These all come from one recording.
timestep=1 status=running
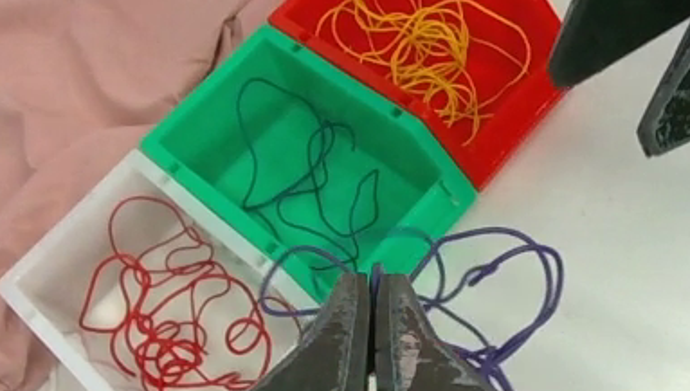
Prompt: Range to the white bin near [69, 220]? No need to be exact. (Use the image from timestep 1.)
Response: Close to 49 cm.

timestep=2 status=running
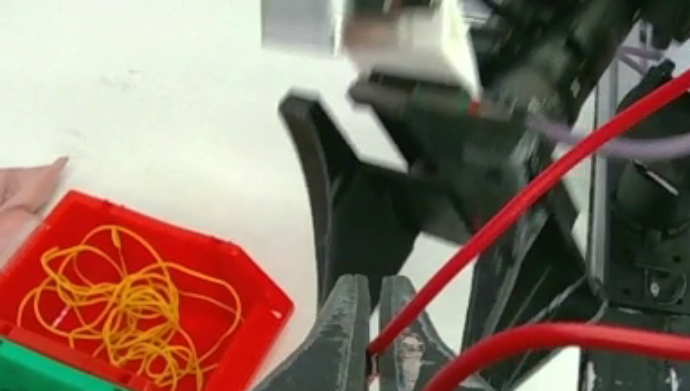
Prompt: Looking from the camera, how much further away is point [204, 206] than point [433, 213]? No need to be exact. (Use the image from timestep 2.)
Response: by 32 cm

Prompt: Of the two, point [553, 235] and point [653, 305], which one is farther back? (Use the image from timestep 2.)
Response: Point [653, 305] is more distant.

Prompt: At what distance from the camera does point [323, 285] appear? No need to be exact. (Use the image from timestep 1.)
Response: Point [323, 285] sits about 45 cm away.

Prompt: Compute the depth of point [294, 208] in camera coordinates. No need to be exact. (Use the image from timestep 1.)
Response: Somewhere near 54 cm.

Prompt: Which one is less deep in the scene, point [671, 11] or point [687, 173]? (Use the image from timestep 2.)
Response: That would be point [671, 11].

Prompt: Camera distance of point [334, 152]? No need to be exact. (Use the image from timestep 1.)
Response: The depth is 55 cm.

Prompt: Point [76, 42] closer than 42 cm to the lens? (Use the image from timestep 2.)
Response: No.

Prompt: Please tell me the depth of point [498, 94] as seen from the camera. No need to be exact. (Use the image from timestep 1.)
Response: 54 cm.

